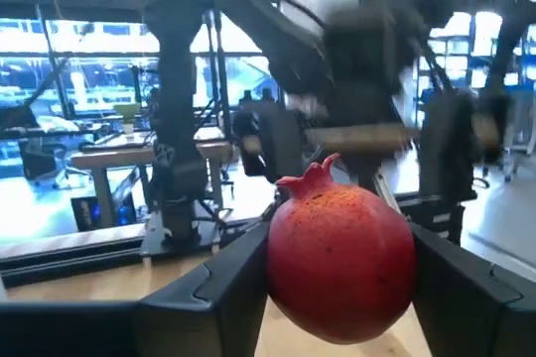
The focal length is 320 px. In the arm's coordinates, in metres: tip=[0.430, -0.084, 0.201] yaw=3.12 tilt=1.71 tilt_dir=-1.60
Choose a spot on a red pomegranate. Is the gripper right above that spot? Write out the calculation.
Red pomegranate: at (339, 262)
Going straight down, the gripper lands at: (341, 237)
Error right in the picture ≈ -0.002 m
Error up in the picture ≈ -0.027 m
Picture right, in the arm's axes = (cos(yaw), sin(yaw)) = (cos(3.12), sin(3.12)) = (-1.000, 0.022)
Picture up, in the arm's axes = (-sin(yaw), cos(yaw)) = (-0.022, -1.000)
Move = error right × picture right + error up × picture up = -0.002 × (-1.000, 0.022) + (-0.027) × (-0.022, -1.000) = (0.003, 0.027) m
Goal = tip + move = (0.430, -0.084) + (0.003, 0.027) = (0.433, -0.057) m
Length of the move = √(0.003² + 0.027²) = 0.027 m
Lined up (within 0.02 m)? 0.027 ≥ 0.02, so no
